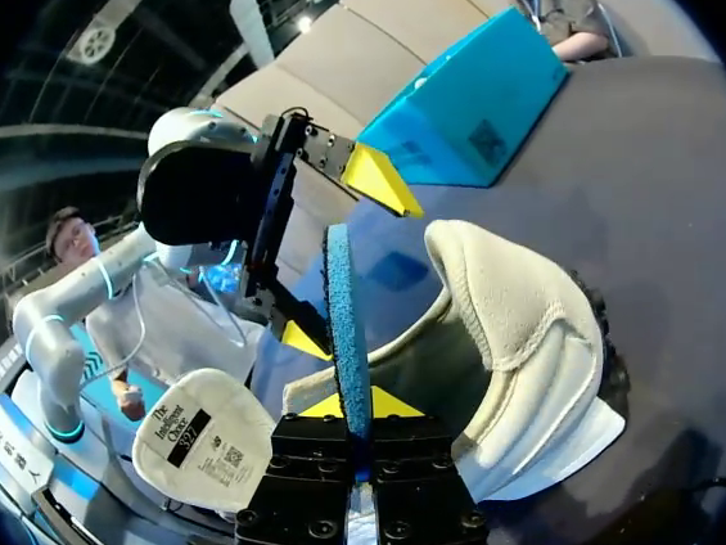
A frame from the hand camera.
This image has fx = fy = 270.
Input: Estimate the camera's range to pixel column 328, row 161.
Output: 12.9 centimeters.
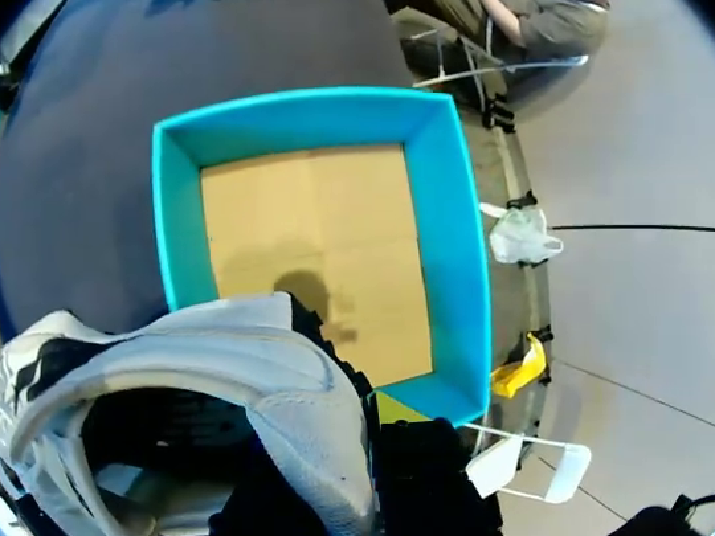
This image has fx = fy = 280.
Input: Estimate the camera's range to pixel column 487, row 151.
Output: 134.0 centimeters.
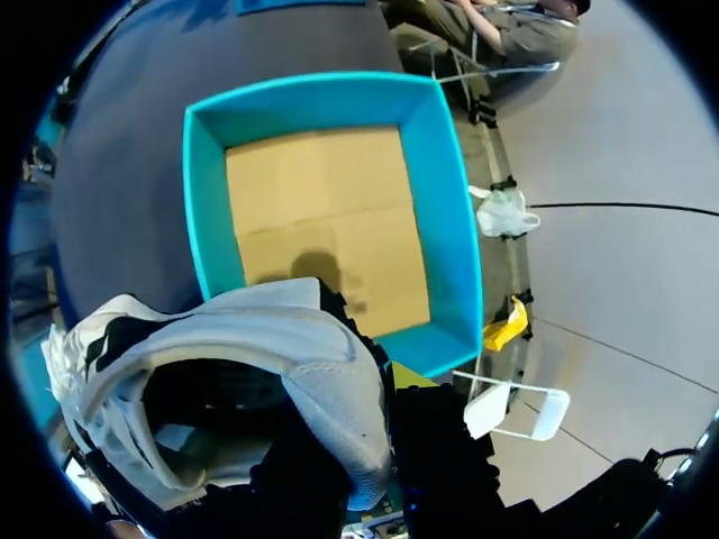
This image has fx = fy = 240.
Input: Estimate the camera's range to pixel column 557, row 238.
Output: 108.6 centimeters.
